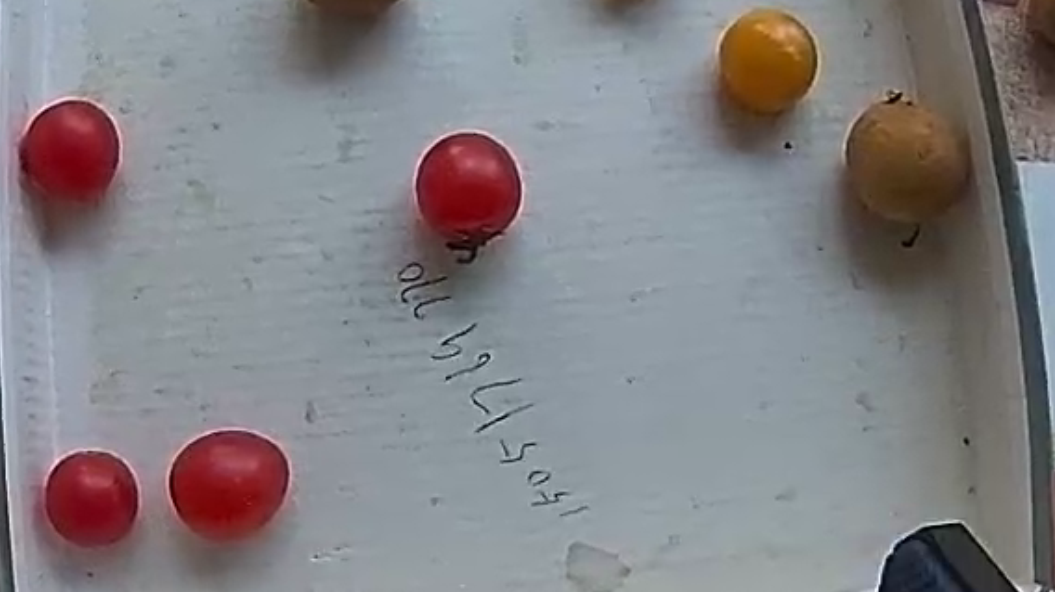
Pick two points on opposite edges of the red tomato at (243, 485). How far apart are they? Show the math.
Real span ≈ 2.4 cm
Opposite edges: (168, 485), (288, 485)
Span in the image = 288 - 168 = 120 px
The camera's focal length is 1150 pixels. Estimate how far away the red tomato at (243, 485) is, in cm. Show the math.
Distance = focal length · real span / span in the image = 1150 · 2.4 / 120 = 23.0 cm
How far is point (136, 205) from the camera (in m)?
0.25
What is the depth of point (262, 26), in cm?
25.7
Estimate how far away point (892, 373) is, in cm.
23.3
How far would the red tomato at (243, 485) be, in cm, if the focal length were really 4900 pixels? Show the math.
Distance = focal length · real span / span in the image = 4900 · 2.4 / 120 = 98.0 cm
